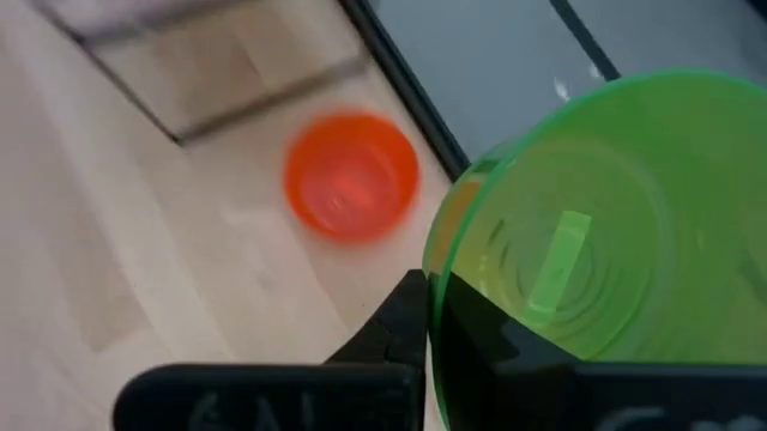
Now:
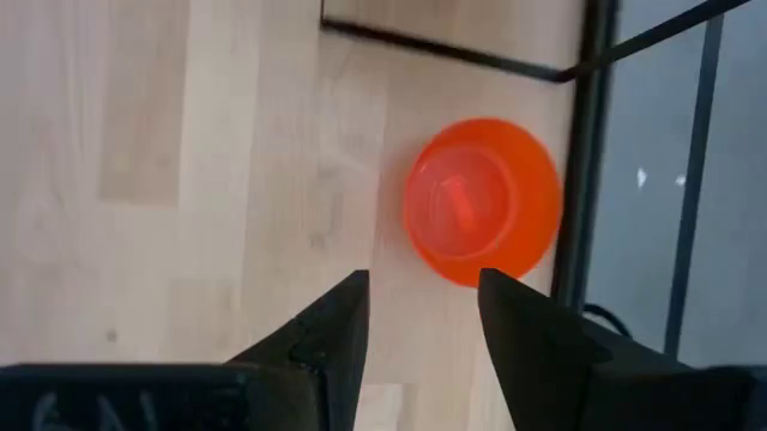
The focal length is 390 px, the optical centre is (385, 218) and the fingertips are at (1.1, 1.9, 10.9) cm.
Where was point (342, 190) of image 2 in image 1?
[259, 237]
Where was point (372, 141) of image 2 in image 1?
[261, 192]
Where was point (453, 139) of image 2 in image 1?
[308, 152]
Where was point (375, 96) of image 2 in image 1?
[246, 163]
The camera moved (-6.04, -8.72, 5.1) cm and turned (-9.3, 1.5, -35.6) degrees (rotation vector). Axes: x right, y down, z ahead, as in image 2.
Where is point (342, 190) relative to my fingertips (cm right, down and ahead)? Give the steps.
Match in image 1: (259, 237)
Lens distortion: small
With the camera's turn undone = (259, 237) rotated by (9.3, -1.5, 35.6) degrees = (278, 95)
Disparity in y = 95 − 190 = -95 px
Pixels from centre = 95 − 218 = -123 px
Depth = (focal length × move down − pixels from centre × move ahead) ÷ disparity = (390 × (-8.72) − (-123) × 5.1) ÷ (-95) = (-3400.8 − (-627.3)) ÷ (-95) = -2773.5 ÷ (-95) = 29.2 cm
Right of the camera = (x − centre x) × depth ÷ focal length = (342 − 385) × 29.2 ÷ 390 = -3.2 cm
Down from the camera = (y − centre y) × depth ÷ focal length = (190 − 218) × 29.2 ÷ 390 = -2.1 cm
From the fingertips = (right, down, depth) − fingertips = (-3.2, -2.1, 29.2) − (1.1, 1.9, 10.9) = (-4.3, -4.0, 18.3) cm
Between the fingers? no
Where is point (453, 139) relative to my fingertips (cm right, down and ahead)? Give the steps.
Match in image 1: (308, 152)
Lens distortion: small
With the camera's turn undone = (308, 152) rotated by (9.3, -1.5, 35.6) degrees = (369, 50)
Disparity in y = 50 − 139 = -89 px
Pixels from centre = 50 − 218 = -168 px
Depth = (focal length × move down − pixels from centre × move ahead) ÷ disparity = (390 × (-8.72) − (-168) × 5.1) ÷ (-89) = (-3400.8 − (-856.8)) ÷ (-89) = -2544 ÷ (-89) = 28.6 cm
Right of the camera = (x − centre x) × depth ÷ focal length = (453 − 385) × 28.6 ÷ 390 = 5.0 cm
Down from the camera = (y − centre y) × depth ÷ focal length = (139 − 218) × 28.6 ÷ 390 = -5.8 cm
From the fingertips = (right, down, depth) − fingertips = (5.0, -5.8, 28.6) − (1.1, 1.9, 10.9) = (3.9, -7.7, 17.7) cm
Between the fingers? no
